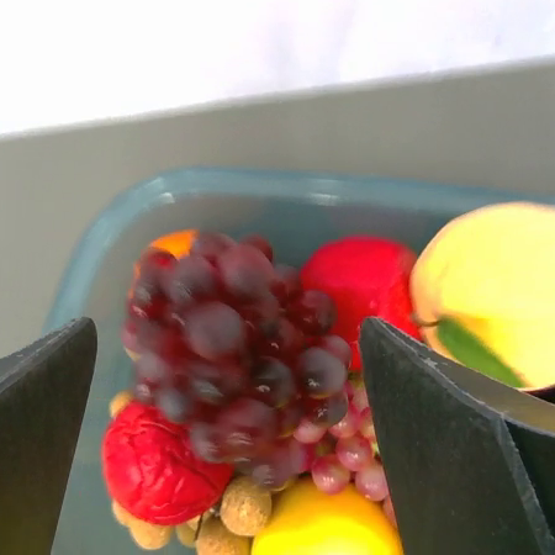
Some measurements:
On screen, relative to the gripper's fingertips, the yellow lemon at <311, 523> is lower.
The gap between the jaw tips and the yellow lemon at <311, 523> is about 13.2 centimetres.
